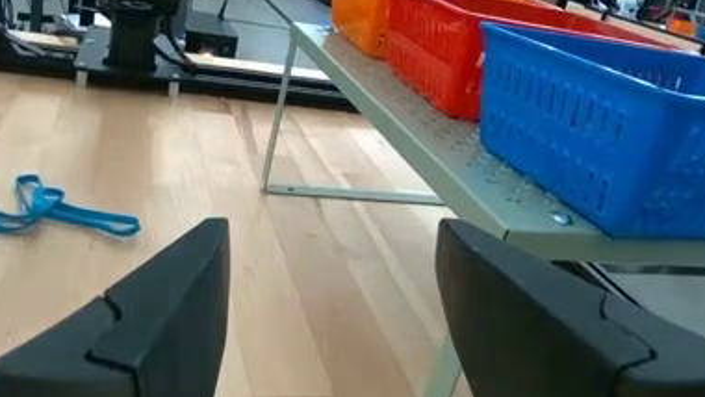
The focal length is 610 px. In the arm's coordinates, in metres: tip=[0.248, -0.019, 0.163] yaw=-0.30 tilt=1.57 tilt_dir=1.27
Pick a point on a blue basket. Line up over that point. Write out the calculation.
Blue basket: pixel (689, 147)
Spot straight below the gripper: below the image
Error right in the image ≈ 0.124 m
Error up in the image ≈ 0.090 m
Image right, in the arm's axes = (cos(yaw), sin(yaw)) = (cos(-0.30), sin(-0.30)) = (0.955, -0.296)
Image up, in the arm's axes = (-sin(yaw), cos(yaw)) = (0.296, 0.955)
Move = error right × image right + error up × image up = 0.124 × (0.955, -0.296) + 0.090 × (0.296, 0.955) = (0.145, 0.049) m
Target = tip + move = (0.248, -0.019) + (0.145, 0.049) = (0.393, 0.030) m
Distance to move = √(0.145² + 0.049²) = 0.153 m
Lined up before moving (within 0.02 m)? 0.153 ≥ 0.02, so no
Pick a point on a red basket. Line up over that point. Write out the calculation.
Red basket: pixel (438, 15)
Spot straight below the gripper: below the image
Error right in the image ≈ 0.071 m
Error up in the image ≈ 0.239 m
Image right, in the arm's axes = (cos(yaw), sin(yaw)) = (cos(-0.30), sin(-0.30)) = (0.955, -0.296)
Image up, in the arm's axes = (-sin(yaw), cos(yaw)) = (0.296, 0.955)
Move = error right × image right + error up × image up = 0.071 × (0.955, -0.296) + 0.239 × (0.296, 0.955) = (0.139, 0.207) m
Target = tip + move = (0.248, -0.019) + (0.139, 0.207) = (0.387, 0.188) m
Distance to move = √(0.139² + 0.207²) = 0.249 m
Lined up before moving (within 0.02 m)? 0.249 ≥ 0.02, so no
